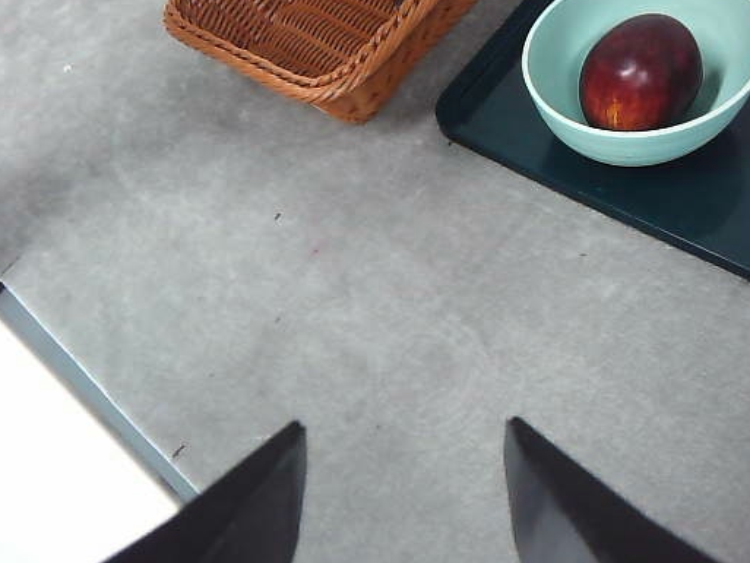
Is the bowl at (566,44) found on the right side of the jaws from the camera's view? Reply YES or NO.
YES
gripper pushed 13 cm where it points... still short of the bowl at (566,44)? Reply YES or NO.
YES
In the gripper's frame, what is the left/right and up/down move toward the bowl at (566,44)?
9.6 cm to the right, 6.2 cm up
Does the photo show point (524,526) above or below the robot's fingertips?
below
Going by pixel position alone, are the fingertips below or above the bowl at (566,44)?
below
